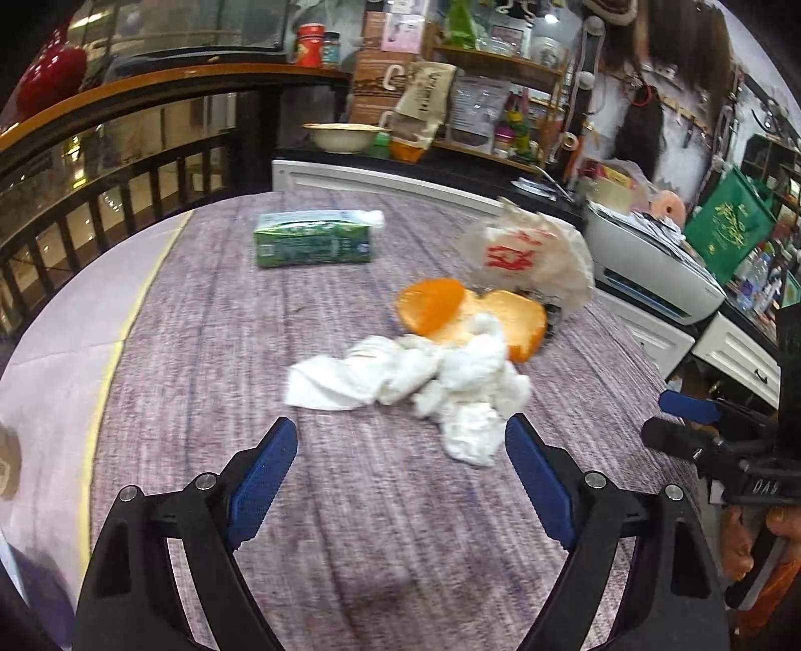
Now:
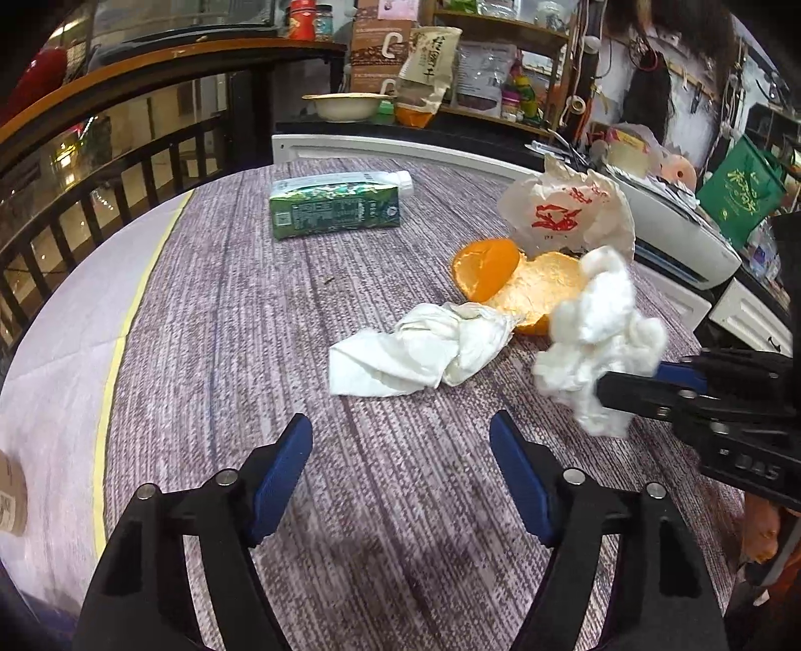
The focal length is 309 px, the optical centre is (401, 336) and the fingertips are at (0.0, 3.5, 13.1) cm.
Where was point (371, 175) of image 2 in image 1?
[347, 213]
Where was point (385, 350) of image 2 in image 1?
[334, 372]
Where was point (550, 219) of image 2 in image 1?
[503, 259]
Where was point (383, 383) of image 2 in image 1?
[330, 399]
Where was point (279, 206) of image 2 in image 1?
[262, 239]
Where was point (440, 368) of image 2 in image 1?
[375, 389]
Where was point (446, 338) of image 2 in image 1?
[385, 364]
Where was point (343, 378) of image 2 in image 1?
[298, 393]
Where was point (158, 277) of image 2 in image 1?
[155, 291]
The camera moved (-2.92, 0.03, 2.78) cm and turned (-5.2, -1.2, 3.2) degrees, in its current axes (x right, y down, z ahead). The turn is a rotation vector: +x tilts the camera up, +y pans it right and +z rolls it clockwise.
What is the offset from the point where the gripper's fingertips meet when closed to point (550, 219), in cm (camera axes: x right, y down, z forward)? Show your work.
Same point in image 1: (503, 259)
Lens distortion: too large to triangulate
Depth ≈ 19.5 cm
Right of the camera ≈ 10.9 cm
Down from the camera ≈ -8.5 cm
From the fingertips = (right, down, depth) - fingertips = (10.9, -8.5, 19.5) - (0.0, 3.5, 13.1) = (10.9, -12.0, 6.4) cm
Would the fingertips close on that exact spot? no
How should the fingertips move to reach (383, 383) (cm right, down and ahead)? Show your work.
Same point in image 1: (330, 399)
Lens distortion: too large to triangulate
Depth ≈ 15.0 cm
Right of the camera = (x - centre x) · depth / focal length = (383 - 401) · 15.0 / 309 = -0.9 cm
Down from the camera = (y - centre y) · depth / focal length = (383 - 336) · 15.0 / 309 = 2.3 cm
From the fingertips = (right, down, depth) - fingertips = (-0.9, 2.3, 15.0) - (0.0, 3.5, 13.1) = (-0.9, -1.2, 1.9) cm
Would the fingertips close on that exact spot? no
